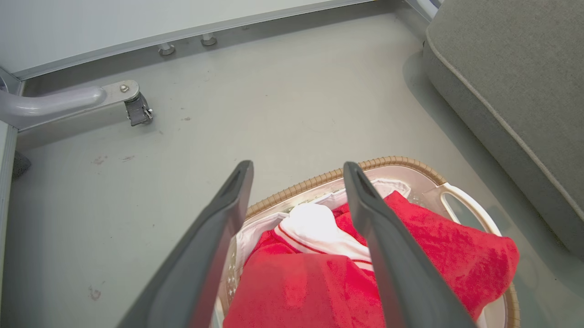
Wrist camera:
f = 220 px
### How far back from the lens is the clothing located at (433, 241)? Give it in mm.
From where the picture was taken, the clothing located at (433, 241) is about 228 mm away.

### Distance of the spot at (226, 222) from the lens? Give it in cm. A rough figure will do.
Along the camera's viewing axis, the spot at (226, 222) is 8 cm out.

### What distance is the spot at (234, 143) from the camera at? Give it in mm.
From the lens, the spot at (234, 143) is about 438 mm away.

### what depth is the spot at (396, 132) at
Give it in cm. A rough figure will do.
Measured from the camera, the spot at (396, 132) is 47 cm away.

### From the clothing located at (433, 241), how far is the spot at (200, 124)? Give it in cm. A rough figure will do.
The segment joining the clothing located at (433, 241) and the spot at (200, 124) has a length of 43 cm.

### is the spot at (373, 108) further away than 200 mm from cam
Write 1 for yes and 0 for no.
1

